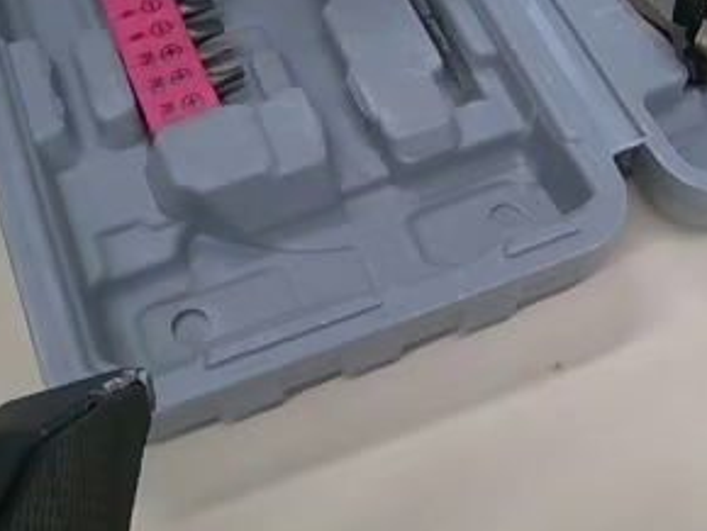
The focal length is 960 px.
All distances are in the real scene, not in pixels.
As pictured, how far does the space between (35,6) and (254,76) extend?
0.06m

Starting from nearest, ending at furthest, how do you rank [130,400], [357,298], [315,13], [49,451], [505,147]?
[49,451] → [130,400] → [357,298] → [505,147] → [315,13]

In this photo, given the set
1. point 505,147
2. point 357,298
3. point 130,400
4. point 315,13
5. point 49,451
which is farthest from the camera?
point 315,13

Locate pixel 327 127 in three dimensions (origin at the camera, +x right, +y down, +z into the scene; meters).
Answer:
(-0.006, -0.030, 0.211)

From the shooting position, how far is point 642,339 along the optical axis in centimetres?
19.0

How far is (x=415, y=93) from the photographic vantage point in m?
0.21

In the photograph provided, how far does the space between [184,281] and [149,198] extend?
2.2 centimetres

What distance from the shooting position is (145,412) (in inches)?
4.01

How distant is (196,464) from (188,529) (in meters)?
0.01

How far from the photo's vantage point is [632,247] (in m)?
0.20

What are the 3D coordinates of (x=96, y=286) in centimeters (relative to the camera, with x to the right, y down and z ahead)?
(-5.2, 0.5, 19.7)

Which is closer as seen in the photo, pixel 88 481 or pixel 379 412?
pixel 88 481

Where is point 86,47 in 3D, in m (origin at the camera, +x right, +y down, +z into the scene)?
(-0.060, -0.049, 0.219)

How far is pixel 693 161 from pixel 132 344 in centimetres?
12.4

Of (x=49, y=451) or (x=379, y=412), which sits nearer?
(x=49, y=451)

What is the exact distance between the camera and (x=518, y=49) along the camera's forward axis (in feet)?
0.68

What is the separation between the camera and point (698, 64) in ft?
0.69

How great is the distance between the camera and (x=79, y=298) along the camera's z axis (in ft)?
0.62

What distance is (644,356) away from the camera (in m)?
0.19

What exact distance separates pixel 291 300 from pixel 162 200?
0.04 meters

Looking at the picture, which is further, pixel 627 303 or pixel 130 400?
pixel 627 303

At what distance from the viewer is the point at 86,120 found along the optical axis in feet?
0.71

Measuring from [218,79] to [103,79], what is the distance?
0.03 meters
